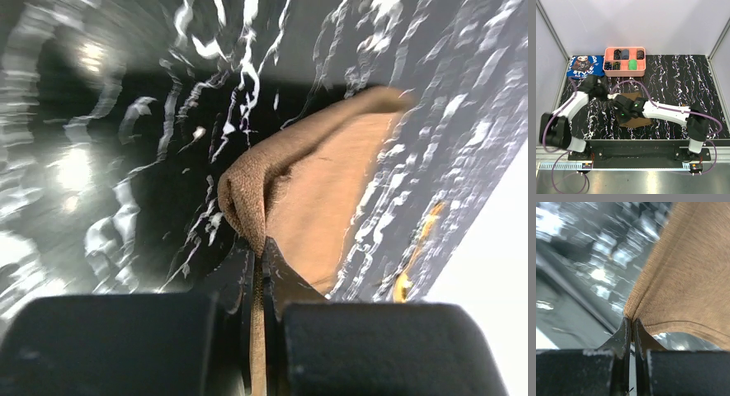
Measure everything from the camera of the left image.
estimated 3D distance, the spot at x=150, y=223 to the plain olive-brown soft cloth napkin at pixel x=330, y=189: 15.2 cm
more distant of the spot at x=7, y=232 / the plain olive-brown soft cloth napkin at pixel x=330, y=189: The plain olive-brown soft cloth napkin at pixel x=330, y=189
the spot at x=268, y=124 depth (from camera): 23.4 cm
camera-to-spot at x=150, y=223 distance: 21.5 cm
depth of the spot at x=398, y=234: 47.2 cm
